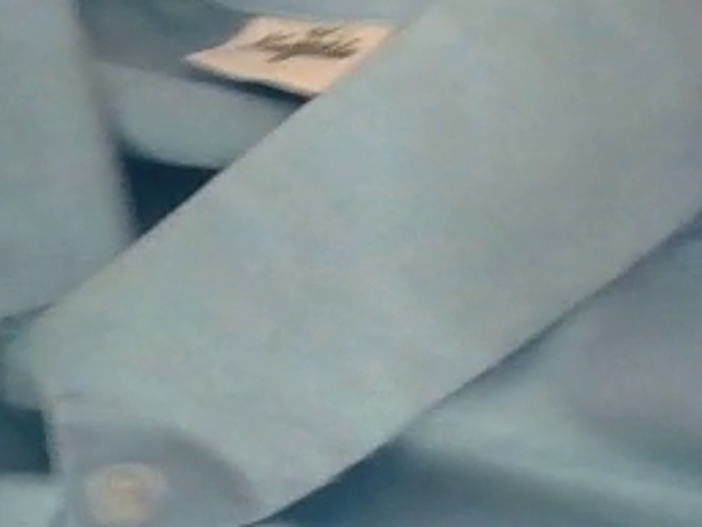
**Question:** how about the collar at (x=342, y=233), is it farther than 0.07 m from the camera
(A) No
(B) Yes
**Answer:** B

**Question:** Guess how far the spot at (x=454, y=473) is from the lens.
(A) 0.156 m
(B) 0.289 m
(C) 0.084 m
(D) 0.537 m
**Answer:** A

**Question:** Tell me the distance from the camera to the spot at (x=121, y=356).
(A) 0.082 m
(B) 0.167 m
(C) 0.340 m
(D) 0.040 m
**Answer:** B

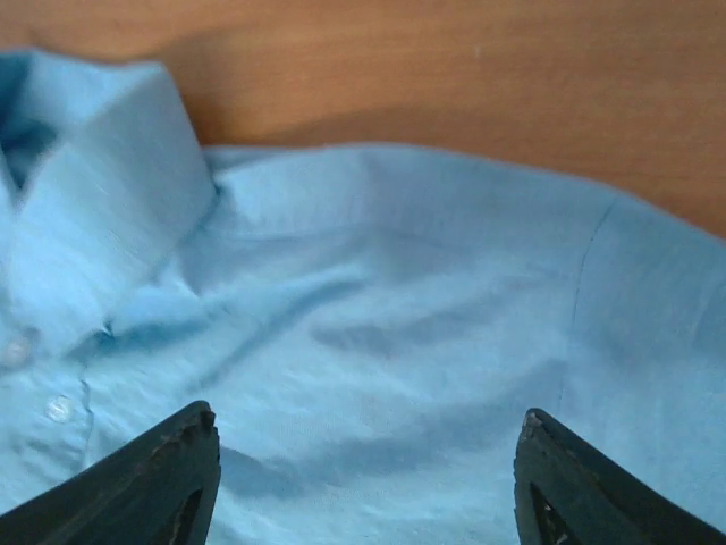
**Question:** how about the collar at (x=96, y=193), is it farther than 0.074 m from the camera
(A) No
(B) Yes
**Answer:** B

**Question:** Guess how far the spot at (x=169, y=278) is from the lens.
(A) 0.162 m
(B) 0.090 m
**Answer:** A

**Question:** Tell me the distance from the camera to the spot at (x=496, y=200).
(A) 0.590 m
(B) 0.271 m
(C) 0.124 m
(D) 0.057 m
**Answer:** C

